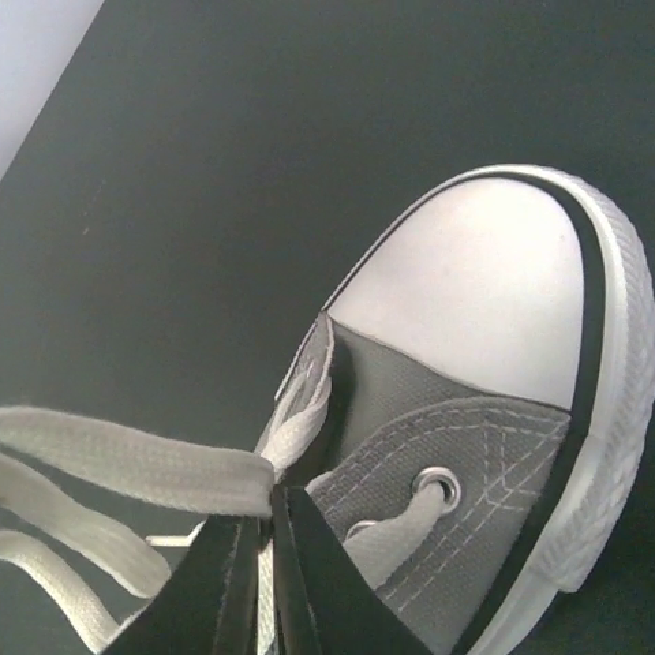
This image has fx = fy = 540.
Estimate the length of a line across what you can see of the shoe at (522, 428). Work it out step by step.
Actual size ~ 8.5 cm
Endpoints: (358, 264), (615, 521)
Size in pixels = sqrt((615 - 358)**2 + (521 - 264)**2) = 363 px
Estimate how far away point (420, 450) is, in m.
0.104
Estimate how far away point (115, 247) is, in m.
0.334
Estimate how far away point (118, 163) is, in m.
0.383
